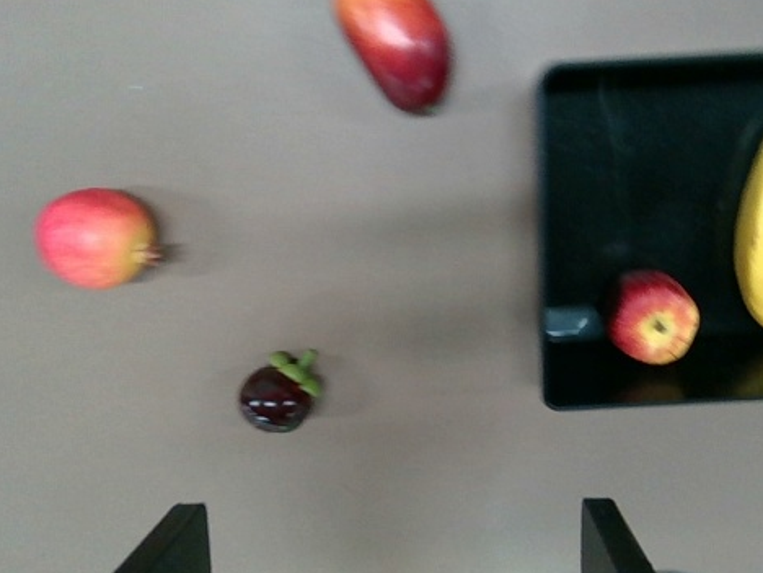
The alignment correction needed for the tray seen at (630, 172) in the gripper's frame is 6.4 in right and 4.5 in up.
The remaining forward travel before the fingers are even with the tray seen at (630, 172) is 13.8 in.
